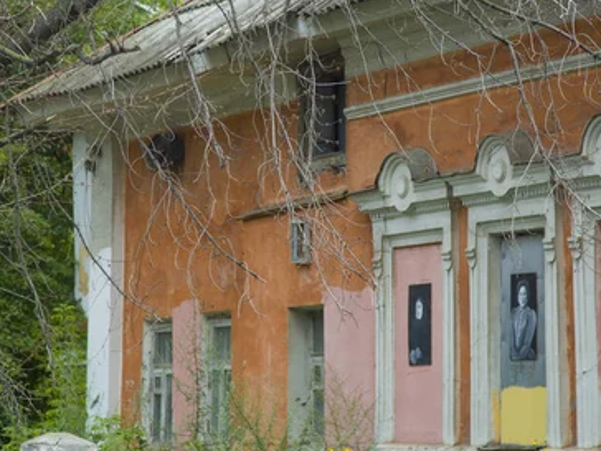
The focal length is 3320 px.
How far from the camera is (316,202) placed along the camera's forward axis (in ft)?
57.4

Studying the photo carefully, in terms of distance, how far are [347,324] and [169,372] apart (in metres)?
5.83

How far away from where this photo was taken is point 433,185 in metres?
25.0

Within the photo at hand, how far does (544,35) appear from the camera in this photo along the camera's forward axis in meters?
23.0

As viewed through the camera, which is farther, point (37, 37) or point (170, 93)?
point (170, 93)

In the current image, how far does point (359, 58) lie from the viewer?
26763 millimetres

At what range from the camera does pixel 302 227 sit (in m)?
18.0

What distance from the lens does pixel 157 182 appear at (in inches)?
1291

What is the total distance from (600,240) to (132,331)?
475 inches

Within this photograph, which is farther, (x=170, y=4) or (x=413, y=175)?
(x=413, y=175)

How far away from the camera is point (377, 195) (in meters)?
26.2

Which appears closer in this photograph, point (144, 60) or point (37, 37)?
point (37, 37)

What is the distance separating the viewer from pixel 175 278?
32405mm

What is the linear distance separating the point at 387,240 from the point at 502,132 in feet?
9.66

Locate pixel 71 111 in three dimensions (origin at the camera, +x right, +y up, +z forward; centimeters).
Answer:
(-218, 109, 3170)

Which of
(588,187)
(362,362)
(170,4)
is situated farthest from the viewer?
(362,362)

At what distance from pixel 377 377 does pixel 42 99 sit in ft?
22.6

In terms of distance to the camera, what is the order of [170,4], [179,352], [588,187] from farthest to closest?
[179,352], [588,187], [170,4]

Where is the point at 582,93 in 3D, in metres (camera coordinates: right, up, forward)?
(1.90, 0.89, 22.40)

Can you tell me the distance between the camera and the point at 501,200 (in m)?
23.8

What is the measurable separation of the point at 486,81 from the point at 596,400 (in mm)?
2673

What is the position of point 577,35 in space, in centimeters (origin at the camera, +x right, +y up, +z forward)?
(187, 128, 2238)

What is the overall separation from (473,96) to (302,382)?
537 cm
